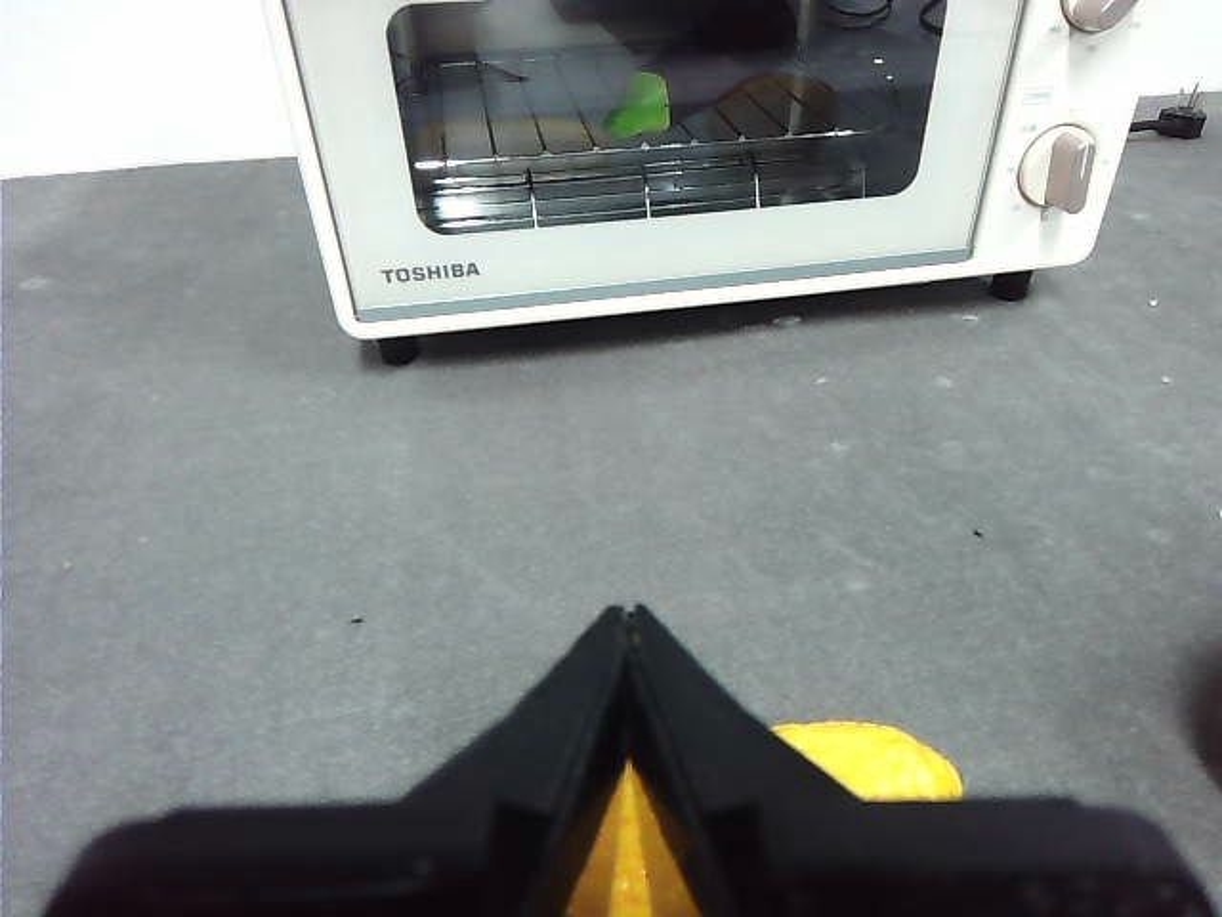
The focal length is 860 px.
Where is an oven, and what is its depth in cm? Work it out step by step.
Position in the image: (667, 268)
Edge pixels: (304, 183), (1114, 183)
Apparent size = 1114 - 304 = 810 px
Real size: about 36.0 cm
Depth = focal length * real size / apparent size = 860 * 36.0 / 810 = 38.2 cm
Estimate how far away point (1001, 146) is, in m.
0.389
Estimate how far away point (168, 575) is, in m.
0.309
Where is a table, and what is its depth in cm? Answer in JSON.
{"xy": [862, 480], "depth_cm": 34.3}
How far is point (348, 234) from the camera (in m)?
0.361
